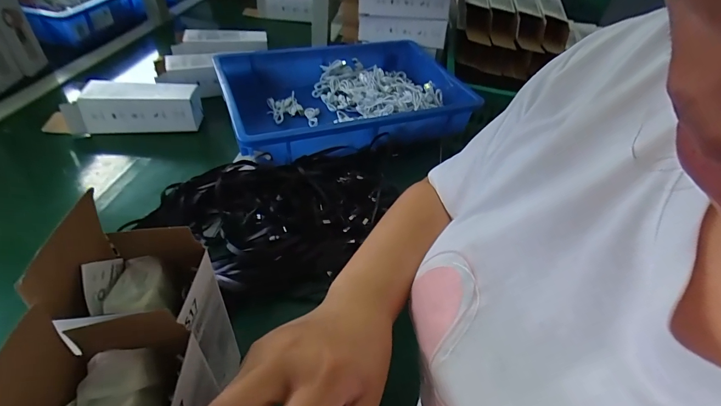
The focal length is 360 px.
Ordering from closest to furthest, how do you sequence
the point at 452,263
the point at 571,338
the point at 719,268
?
the point at 719,268, the point at 571,338, the point at 452,263

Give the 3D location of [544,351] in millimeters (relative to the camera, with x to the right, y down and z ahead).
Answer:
(93, 76, 184)

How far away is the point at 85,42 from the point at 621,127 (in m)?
1.034

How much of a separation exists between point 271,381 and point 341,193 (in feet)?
1.220

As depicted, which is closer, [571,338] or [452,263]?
[571,338]

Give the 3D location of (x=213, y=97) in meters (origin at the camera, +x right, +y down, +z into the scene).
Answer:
(-0.295, -0.213, 0.728)

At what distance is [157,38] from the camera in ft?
2.976

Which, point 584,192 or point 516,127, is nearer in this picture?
point 584,192

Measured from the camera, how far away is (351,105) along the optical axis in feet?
2.319

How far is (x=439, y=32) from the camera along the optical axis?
2.658 ft

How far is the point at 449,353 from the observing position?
214 millimetres

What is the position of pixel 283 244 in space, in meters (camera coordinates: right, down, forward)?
(-0.096, 0.052, 0.452)

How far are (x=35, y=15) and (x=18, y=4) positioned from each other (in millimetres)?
69

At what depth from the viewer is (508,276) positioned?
216 mm

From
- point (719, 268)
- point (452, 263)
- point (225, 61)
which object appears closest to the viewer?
point (719, 268)

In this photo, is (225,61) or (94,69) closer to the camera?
(225,61)

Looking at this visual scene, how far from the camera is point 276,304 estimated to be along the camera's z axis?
0.415 m

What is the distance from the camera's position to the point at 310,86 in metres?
0.785

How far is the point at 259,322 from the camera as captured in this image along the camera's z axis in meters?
0.400

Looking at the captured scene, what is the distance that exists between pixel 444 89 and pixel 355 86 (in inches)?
7.27

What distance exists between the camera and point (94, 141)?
24.20 inches

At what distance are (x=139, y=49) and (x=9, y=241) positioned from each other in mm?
543

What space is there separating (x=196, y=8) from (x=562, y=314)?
4.306 ft
